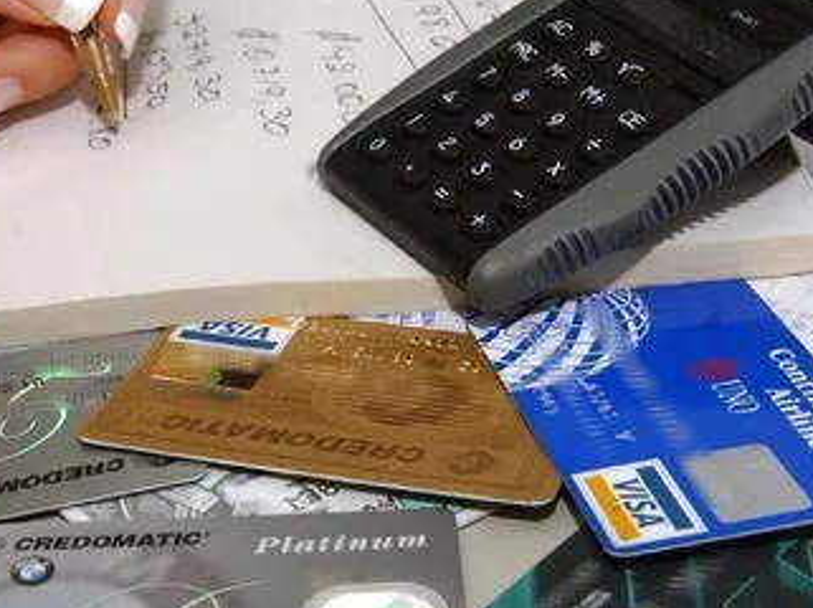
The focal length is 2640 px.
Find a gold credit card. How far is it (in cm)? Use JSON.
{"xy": [330, 409], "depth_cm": 46.1}
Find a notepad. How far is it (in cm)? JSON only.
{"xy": [246, 181], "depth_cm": 51.6}
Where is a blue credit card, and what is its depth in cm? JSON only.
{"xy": [690, 419], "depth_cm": 45.3}
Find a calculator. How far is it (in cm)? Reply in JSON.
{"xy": [598, 115], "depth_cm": 49.7}
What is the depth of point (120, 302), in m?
0.486
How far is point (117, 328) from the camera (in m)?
0.489
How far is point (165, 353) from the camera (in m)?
0.480
